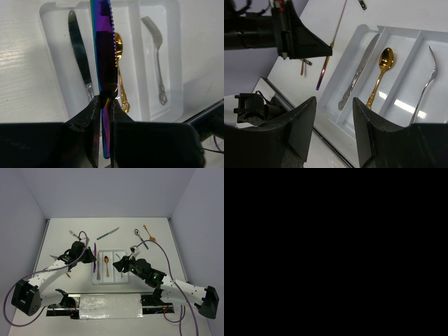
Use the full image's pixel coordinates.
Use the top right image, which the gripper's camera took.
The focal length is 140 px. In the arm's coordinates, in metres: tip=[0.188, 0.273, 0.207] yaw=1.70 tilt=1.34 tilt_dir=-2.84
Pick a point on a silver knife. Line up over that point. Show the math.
Silver knife: pixel (361, 69)
Spot straight below the gripper: (389, 121)
Error right in the picture ~ -0.054 m
Error up in the picture ~ 0.139 m
Picture right, in the arm's axes = (cos(yaw), sin(yaw)) = (cos(1.70), sin(1.70)) = (-0.129, 0.992)
Picture up, in the arm's axes = (-sin(yaw), cos(yaw)) = (-0.992, -0.129)
Move = error right * picture right + error up * picture up = -0.054 * (-0.129, 0.992) + 0.139 * (-0.992, -0.129) = (-0.131, -0.071) m
New position = tip + move = (0.188, 0.273) + (-0.131, -0.071) = (0.057, 0.202) m
Distance to move = sqrt((-0.131)**2 + (-0.071)**2) = 0.149 m
Lined up already (within 0.02 m)? 0.149 >= 0.02, so no
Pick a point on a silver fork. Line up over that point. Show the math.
Silver fork: pixel (434, 74)
Spot straight below the gripper: (389, 121)
Error right in the picture ~ 0.099 m
Error up in the picture ~ 0.079 m
Picture right, in the arm's axes = (cos(yaw), sin(yaw)) = (cos(1.70), sin(1.70)) = (-0.129, 0.992)
Picture up, in the arm's axes = (-sin(yaw), cos(yaw)) = (-0.992, -0.129)
Move = error right * picture right + error up * picture up = 0.099 * (-0.129, 0.992) + 0.079 * (-0.992, -0.129) = (-0.091, 0.088) m
New position = tip + move = (0.188, 0.273) + (-0.091, 0.088) = (0.097, 0.361) m
Distance to move = sqrt((-0.091)**2 + 0.088**2) = 0.127 m
Lined up already (within 0.02 m)? 0.127 >= 0.02, so no
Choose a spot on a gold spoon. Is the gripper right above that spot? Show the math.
Gold spoon: pixel (383, 70)
Spot straight below the gripper: (389, 121)
Error right in the picture ~ 0.006 m (as if seen from straight overhead; perspective puts the point's pixel left of the landing spot)
Error up in the picture ~ 0.116 m
Picture right, in the arm's axes = (cos(yaw), sin(yaw)) = (cos(1.70), sin(1.70)) = (-0.129, 0.992)
Picture up, in the arm's axes = (-sin(yaw), cos(yaw)) = (-0.992, -0.129)
Move = error right * picture right + error up * picture up = 0.006 * (-0.129, 0.992) + 0.116 * (-0.992, -0.129) = (-0.116, -0.009) m
New position = tip + move = (0.188, 0.273) + (-0.116, -0.009) = (0.072, 0.264) m
Distance to move = sqrt((-0.116)**2 + (-0.009)**2) = 0.116 m
Lined up (within 0.02 m)? 0.116 >= 0.02, so no
